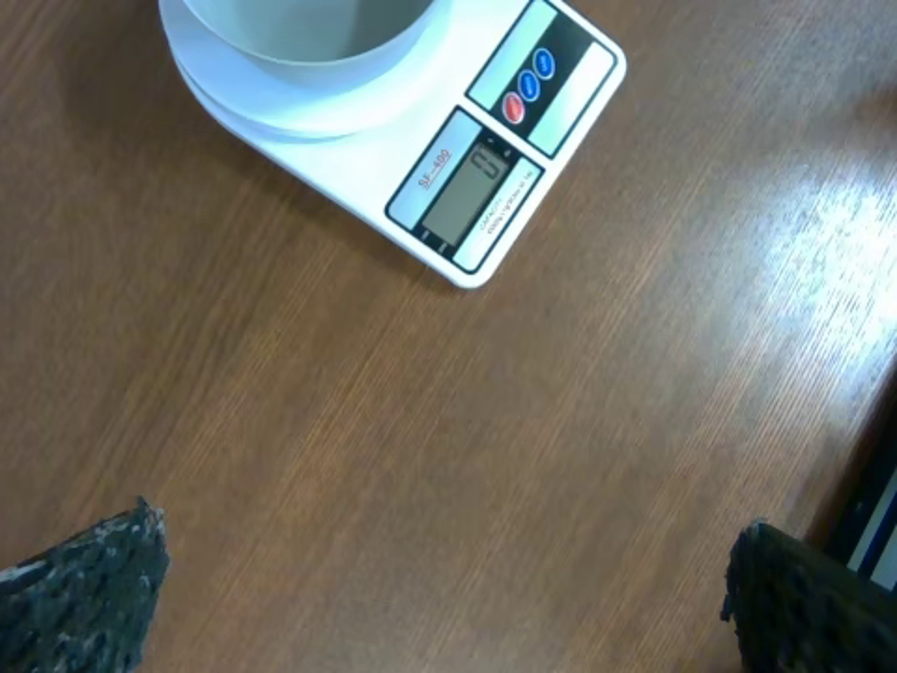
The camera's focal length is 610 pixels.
Does the scale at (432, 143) lie left or right of the jaws? left
In the wrist cam, what up/down offset separates the end effector's pointing axis from the scale (cm)? Number only. Use signs: + is up. +2.6
Is the gripper going to be short of the scale even after moving 10 cm in the direction it points? Yes.
